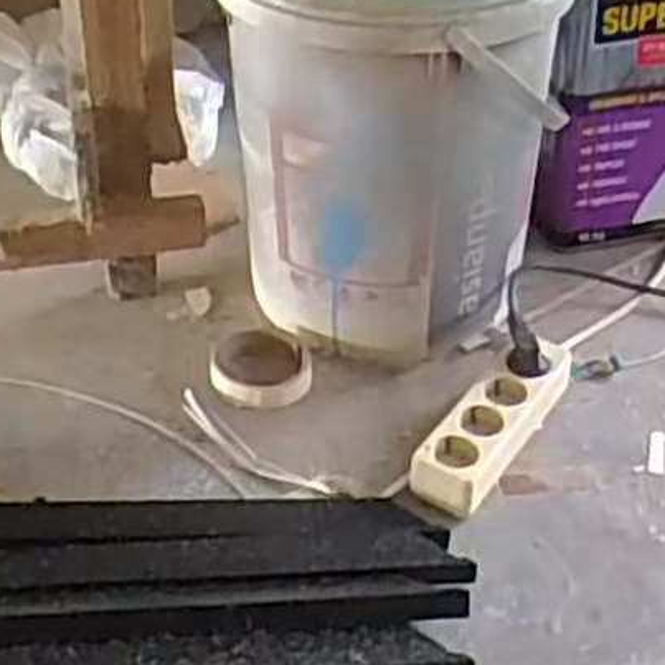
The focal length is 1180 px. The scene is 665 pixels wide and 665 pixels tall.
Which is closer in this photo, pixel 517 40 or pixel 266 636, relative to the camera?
pixel 266 636

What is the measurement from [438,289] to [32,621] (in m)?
0.44

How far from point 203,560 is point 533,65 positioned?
455 millimetres

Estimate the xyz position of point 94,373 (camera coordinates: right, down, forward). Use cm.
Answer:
(-21.5, 3.7, 107.9)

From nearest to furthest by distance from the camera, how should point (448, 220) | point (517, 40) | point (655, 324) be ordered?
1. point (517, 40)
2. point (448, 220)
3. point (655, 324)

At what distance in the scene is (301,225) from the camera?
1006 mm

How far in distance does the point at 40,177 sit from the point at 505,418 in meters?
0.62

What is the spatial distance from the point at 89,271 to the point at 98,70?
0.738ft

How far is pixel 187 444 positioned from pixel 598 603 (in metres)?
0.35

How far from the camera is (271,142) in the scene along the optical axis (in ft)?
3.20

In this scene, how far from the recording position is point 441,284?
102.9cm

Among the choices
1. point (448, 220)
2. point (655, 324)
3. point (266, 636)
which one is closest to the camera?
point (266, 636)

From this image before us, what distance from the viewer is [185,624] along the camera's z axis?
805 millimetres

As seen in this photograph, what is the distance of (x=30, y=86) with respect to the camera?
134.7cm

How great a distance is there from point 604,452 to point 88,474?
0.42 meters

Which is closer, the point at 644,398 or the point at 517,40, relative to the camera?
the point at 517,40

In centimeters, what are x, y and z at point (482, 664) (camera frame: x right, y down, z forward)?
(10.3, 22.7, 82.7)

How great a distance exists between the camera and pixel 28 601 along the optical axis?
816 mm

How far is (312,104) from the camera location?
920 mm

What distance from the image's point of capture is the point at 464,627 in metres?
0.84

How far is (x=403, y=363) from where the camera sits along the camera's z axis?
3.500 ft

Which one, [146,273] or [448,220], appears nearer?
[448,220]

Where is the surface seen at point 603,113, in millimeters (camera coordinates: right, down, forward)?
(258, -208, 1105)
